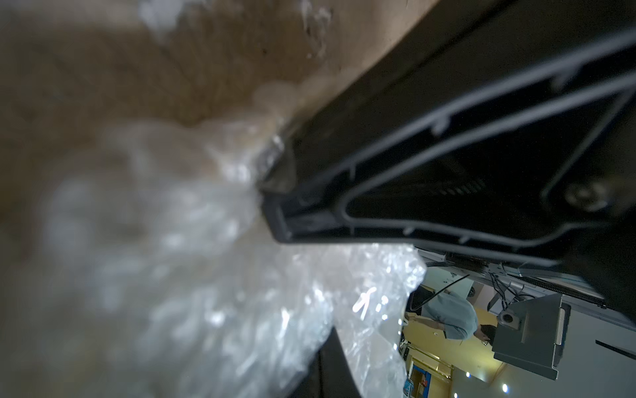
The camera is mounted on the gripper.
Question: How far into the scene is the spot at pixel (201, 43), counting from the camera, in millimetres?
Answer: 41 millimetres

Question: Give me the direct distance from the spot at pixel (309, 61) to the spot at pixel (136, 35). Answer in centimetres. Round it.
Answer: 5 centimetres

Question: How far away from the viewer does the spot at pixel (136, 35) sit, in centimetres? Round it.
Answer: 3 centimetres

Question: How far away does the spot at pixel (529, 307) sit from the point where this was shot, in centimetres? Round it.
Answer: 68 centimetres

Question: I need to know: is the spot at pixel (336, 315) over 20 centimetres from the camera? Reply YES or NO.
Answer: NO

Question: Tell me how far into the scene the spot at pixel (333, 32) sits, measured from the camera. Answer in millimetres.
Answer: 75 millimetres

